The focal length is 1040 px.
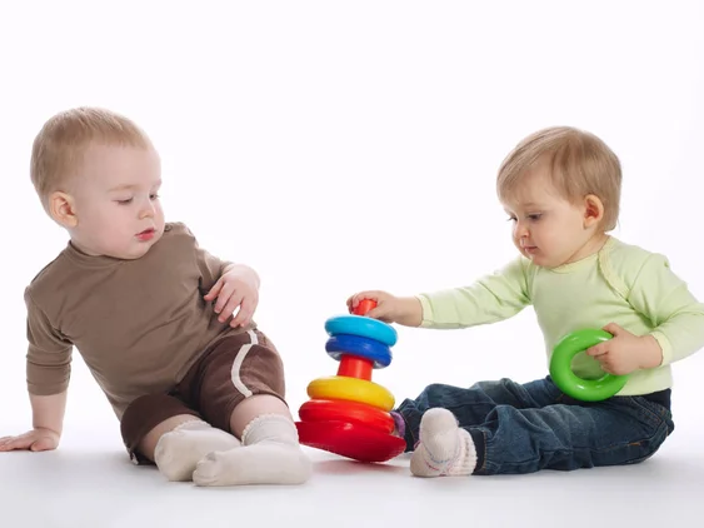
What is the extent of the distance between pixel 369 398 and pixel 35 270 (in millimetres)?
2231

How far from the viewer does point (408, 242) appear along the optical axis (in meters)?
4.02

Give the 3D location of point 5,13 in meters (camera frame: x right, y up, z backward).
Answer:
(-1.34, 0.97, -4.03)

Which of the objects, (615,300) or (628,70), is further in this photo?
(628,70)

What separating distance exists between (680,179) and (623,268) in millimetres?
1873

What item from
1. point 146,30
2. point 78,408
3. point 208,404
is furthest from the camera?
point 146,30

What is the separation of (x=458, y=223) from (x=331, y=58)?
2.70ft

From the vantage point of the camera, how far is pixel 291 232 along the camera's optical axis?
13.2 feet

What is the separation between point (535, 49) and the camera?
162 inches

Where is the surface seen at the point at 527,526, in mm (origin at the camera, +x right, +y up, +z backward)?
(264, -396, -1574)

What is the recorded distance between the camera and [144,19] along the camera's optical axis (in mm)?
4017

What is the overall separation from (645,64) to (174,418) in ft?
8.77

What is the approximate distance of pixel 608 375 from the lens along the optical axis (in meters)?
2.27

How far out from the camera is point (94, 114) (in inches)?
88.3

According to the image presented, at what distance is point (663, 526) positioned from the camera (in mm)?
1594

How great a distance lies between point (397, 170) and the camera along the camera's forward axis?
13.5 feet

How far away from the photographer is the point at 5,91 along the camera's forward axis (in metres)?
4.00

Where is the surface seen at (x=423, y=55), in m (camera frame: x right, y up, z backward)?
(0.28, 0.82, -4.11)

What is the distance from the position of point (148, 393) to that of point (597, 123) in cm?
239

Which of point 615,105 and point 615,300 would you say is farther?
point 615,105

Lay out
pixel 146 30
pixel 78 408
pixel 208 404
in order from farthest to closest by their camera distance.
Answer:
pixel 146 30
pixel 78 408
pixel 208 404

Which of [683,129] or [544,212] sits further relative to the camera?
[683,129]

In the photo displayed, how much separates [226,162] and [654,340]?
7.37ft
